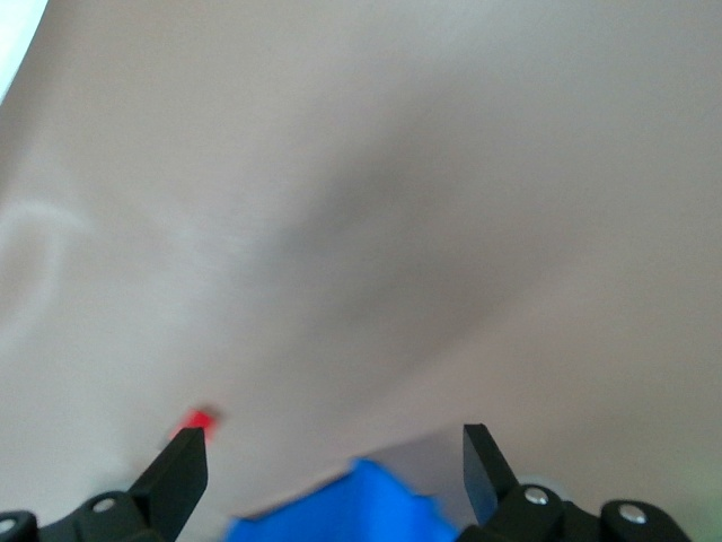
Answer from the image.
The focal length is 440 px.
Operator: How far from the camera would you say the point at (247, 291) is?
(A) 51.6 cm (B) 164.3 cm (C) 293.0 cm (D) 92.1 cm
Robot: A
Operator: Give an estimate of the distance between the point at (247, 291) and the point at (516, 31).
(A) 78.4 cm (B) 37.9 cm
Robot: B
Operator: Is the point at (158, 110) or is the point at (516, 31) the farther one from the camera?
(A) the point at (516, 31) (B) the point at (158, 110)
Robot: B
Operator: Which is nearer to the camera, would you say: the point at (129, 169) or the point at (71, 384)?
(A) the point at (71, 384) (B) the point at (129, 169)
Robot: B
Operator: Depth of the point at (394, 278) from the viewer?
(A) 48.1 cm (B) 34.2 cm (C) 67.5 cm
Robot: A
